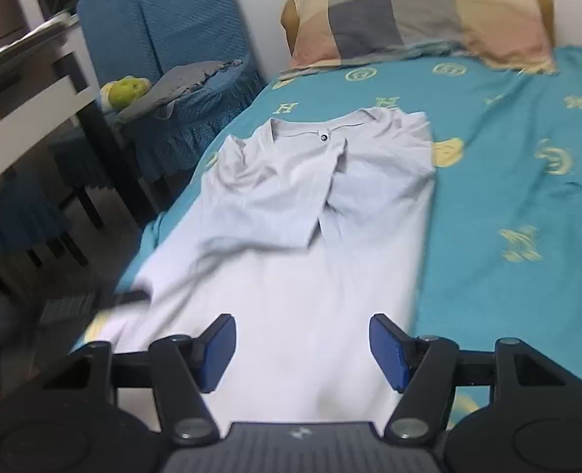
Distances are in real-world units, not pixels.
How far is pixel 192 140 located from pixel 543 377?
3.646 feet

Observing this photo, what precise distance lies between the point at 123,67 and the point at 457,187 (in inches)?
51.67

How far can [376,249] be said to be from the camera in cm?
31.9

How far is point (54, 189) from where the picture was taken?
1.386m

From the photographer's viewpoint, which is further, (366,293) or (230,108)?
(230,108)

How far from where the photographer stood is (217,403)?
0.894 ft

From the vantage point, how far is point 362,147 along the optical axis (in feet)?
1.407

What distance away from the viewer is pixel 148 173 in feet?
3.705

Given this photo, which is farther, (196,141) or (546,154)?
(196,141)

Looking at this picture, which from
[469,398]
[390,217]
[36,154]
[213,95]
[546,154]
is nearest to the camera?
[469,398]

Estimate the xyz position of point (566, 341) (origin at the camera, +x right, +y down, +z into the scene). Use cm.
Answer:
(21.4, 8.3, 22.2)

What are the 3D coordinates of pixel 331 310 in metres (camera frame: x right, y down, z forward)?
(0.033, 0.060, 0.296)

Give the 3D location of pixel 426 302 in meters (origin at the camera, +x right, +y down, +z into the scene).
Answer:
(0.109, 0.054, 0.281)

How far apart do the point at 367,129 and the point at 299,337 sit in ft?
1.133

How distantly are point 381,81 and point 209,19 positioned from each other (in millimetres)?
752

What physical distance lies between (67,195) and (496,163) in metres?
1.709

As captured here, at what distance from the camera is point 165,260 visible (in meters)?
0.416

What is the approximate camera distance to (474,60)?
2.278 feet

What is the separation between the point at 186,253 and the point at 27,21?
183.9cm

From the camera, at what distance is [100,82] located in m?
1.282

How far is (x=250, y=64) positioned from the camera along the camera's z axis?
112.2 centimetres

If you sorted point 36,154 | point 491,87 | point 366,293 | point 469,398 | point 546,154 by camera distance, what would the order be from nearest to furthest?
point 469,398
point 366,293
point 546,154
point 491,87
point 36,154

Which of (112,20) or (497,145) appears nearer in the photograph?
(497,145)
